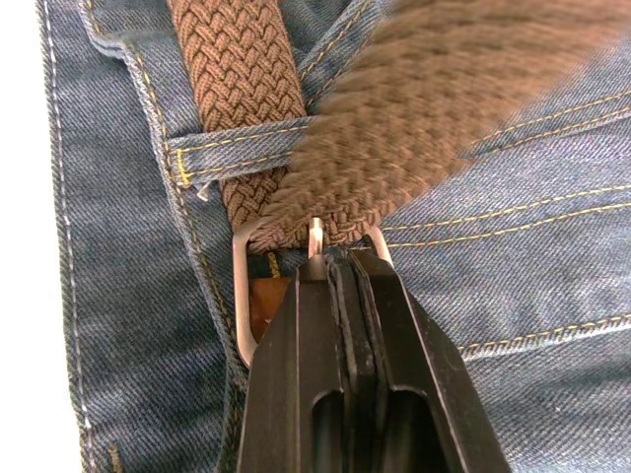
Could you estimate how far the surface at column 104, row 445 is from the camera (cm)?
8.3 centimeters
The surface at column 63, row 307 from the surface at column 97, row 52, distance (cm)?
7.9 centimeters
I'd like to know the distance between the surface at column 90, row 407 and the surface at column 512, row 214. Measure in cm.
11.7 centimeters
Which one is deeper in the image, the surface at column 97, row 52 or the surface at column 63, row 307?
the surface at column 97, row 52
